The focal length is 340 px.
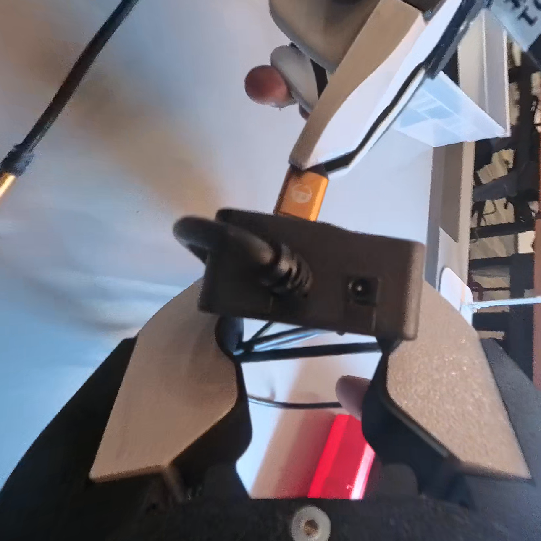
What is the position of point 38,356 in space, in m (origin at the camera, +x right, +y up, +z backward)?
(-0.106, -0.042, -0.171)

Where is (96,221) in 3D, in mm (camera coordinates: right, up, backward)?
(-89, 24, -193)

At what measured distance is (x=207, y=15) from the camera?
0.815ft

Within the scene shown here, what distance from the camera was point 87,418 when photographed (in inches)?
2.88

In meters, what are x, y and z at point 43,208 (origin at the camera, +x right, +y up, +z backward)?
(-0.105, 0.028, -0.178)

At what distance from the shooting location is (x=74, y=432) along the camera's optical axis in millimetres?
70

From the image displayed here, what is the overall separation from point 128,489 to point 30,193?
16.1 centimetres

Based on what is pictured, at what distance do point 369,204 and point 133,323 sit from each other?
0.918 feet

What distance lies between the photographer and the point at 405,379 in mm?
73

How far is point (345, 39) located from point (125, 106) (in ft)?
0.46

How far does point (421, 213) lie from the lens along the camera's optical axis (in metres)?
0.47

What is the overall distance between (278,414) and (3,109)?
24.4 centimetres

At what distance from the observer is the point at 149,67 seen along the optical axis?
0.22 metres

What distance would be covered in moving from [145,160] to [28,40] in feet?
0.22

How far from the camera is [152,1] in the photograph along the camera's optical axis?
0.22 metres

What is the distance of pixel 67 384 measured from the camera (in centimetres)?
17.7

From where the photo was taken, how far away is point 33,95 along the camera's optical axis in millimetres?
180
